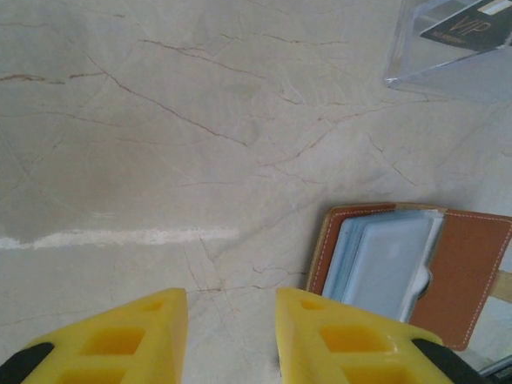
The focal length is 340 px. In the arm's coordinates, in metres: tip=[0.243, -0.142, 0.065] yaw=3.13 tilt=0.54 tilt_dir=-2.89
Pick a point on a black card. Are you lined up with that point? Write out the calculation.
Black card: at (481, 27)
Going straight down, the gripper lands at: (167, 232)
Offset right in the image: about 0.147 m
Offset up in the image: about 0.078 m
Image right, in the arm's axes = (cos(yaw), sin(yaw)) = (cos(3.13), sin(3.13)) = (-1.000, 0.012)
Image up, in the arm's axes = (-sin(yaw), cos(yaw)) = (-0.012, -1.000)
Move = offset right * image right + offset up * image up = 0.147 * (-1.000, 0.012) + 0.078 * (-0.012, -1.000) = (-0.148, -0.076) m
New position = tip + move = (0.243, -0.142) + (-0.148, -0.076) = (0.095, -0.218) m
Length of the move = sqrt((-0.148)^2 + (-0.076)^2) = 0.166 m
Lined up (within 0.02 m)? 0.166 >= 0.02, so no
